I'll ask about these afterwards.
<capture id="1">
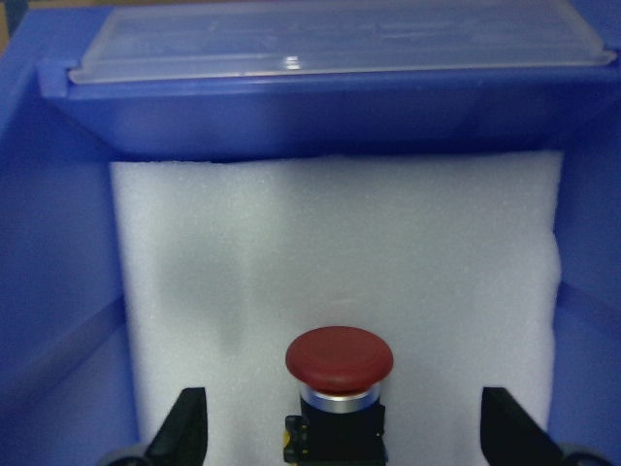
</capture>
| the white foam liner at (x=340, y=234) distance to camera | 17.4 cm. |
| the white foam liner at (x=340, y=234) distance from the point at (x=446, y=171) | 4.7 cm. |
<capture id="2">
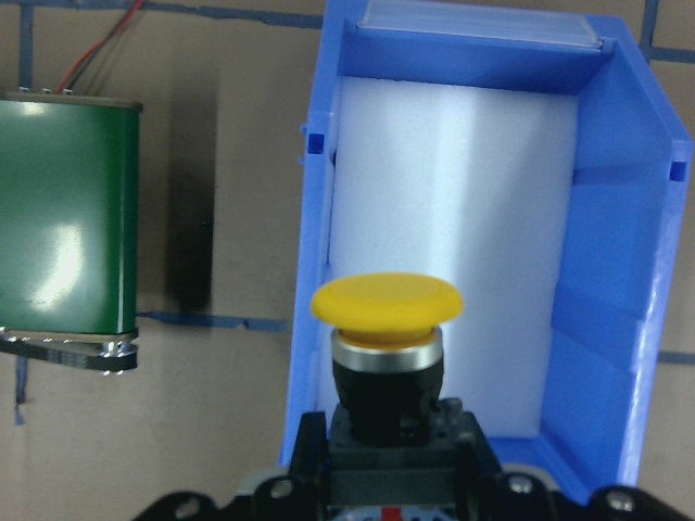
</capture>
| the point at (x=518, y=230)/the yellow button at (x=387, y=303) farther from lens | The point at (x=518, y=230). |
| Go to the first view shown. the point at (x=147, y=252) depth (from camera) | 17.3 cm. |
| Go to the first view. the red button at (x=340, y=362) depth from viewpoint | 15.4 cm. |
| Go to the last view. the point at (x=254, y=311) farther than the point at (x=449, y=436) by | 27.3 cm. |
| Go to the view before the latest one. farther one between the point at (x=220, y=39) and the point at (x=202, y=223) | The point at (x=202, y=223). |
